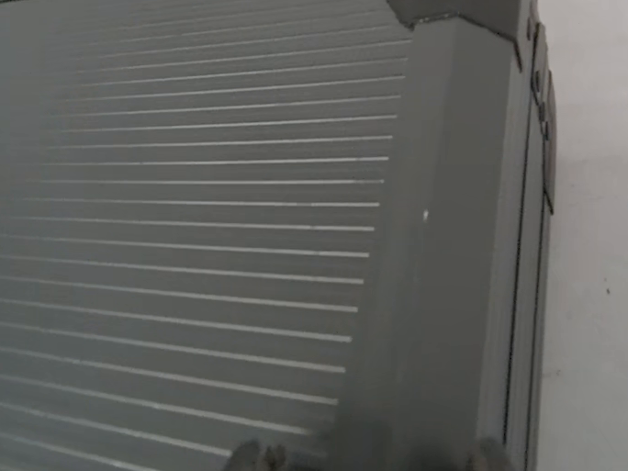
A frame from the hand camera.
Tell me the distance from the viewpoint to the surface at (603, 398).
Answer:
about 18.4 centimeters
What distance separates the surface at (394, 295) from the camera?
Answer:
about 11.4 centimeters
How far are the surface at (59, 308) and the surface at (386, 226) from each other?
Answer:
about 8.0 centimeters
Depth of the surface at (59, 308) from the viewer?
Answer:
about 15.3 centimeters
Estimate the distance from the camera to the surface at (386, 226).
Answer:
about 12.2 centimeters
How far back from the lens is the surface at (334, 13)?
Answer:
about 16.2 centimeters
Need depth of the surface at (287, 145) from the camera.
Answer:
about 14.8 centimeters
